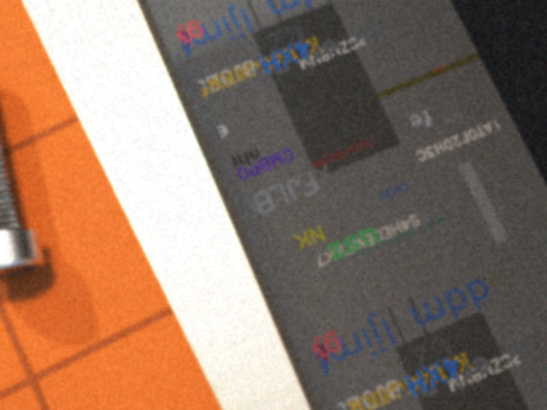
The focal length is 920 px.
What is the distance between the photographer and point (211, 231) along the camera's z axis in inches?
6.44

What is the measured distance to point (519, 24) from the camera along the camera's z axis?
0.87 meters

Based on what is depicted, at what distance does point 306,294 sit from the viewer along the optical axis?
93.3cm

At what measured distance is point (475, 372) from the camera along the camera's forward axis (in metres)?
0.91

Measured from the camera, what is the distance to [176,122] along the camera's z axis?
169 mm

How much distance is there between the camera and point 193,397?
154 mm

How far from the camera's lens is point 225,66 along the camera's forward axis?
999 millimetres
